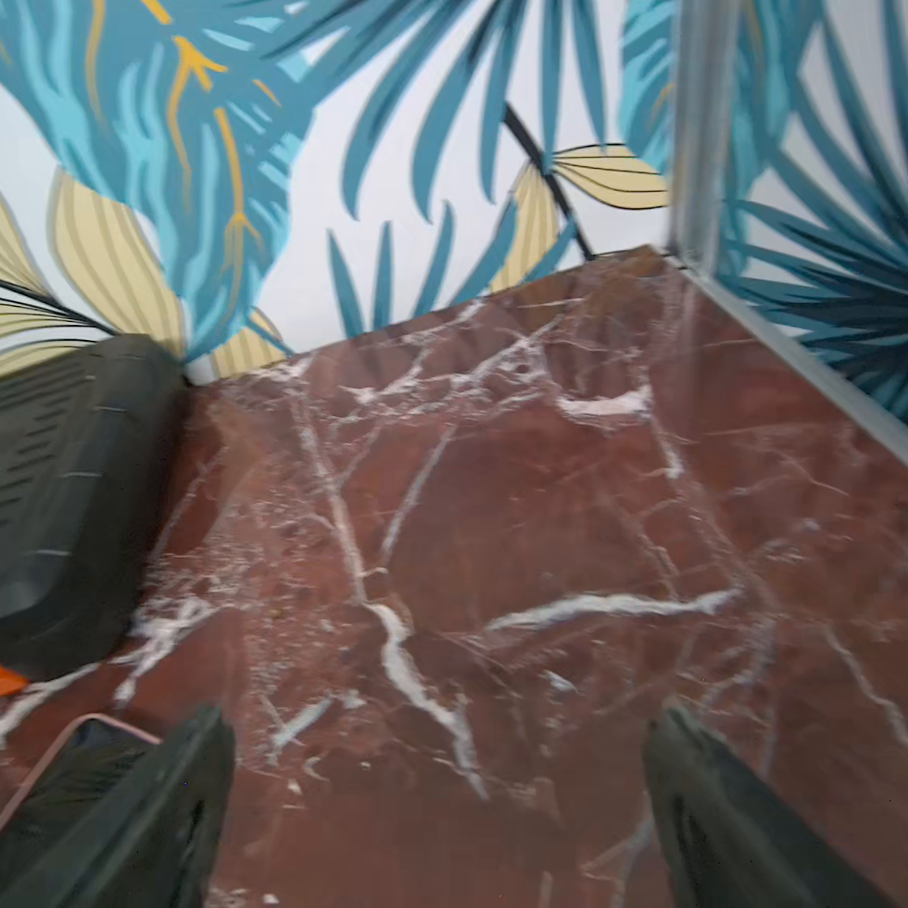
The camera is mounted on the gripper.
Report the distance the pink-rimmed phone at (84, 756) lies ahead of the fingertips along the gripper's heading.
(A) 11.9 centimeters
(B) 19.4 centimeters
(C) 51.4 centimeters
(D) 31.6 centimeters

A

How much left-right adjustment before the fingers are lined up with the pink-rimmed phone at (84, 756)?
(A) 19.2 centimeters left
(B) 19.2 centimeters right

A

